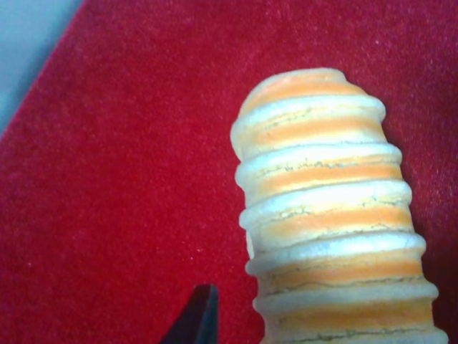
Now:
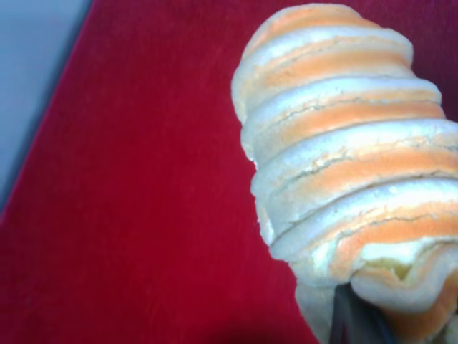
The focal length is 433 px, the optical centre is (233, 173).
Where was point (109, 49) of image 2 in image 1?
[99, 39]
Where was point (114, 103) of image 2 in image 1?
[96, 112]
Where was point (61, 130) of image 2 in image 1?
[19, 144]
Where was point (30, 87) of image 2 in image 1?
out of view
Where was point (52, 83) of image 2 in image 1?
[18, 81]
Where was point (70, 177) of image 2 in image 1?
[21, 212]
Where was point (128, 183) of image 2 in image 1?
[101, 227]
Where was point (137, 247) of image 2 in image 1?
[101, 329]
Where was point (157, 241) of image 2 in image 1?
[132, 322]
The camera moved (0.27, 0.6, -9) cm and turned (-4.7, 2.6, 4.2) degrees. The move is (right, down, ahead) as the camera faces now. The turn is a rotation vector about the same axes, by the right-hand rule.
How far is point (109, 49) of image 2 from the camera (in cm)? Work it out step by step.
In image 1: (99, 39)
Lens distortion: small
Without the rotation = (99, 39) rotated by (4.7, -2.6, -4.2) degrees = (62, 8)
Shift in x = 62 − 109 = -47 px
Pixels from centre = 62 − 233 = -171 px
Depth = (focal length × move right − pixels from centre × move ahead) / shift = (433 × 0.27 − (-171) × (-9)) / (-47) = (116.91 − 1539) / (-47) = -1422.09 / (-47) = 30.3 cm
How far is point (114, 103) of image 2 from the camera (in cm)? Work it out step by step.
In image 1: (96, 112)
Lens distortion: small
Without the rotation = (96, 112) rotated by (4.7, -2.6, -4.2) degrees = (66, 85)
Shift in x = 66 − 114 = -48 px
Pixels from centre = 66 − 233 = -167 px
Depth = (focal length × move right − pixels from centre × move ahead) / shift = (433 × 0.27 − (-167) × (-9)) / (-48) = (116.91 − 1503) / (-48) = -1386.09 / (-48) = 28.9 cm
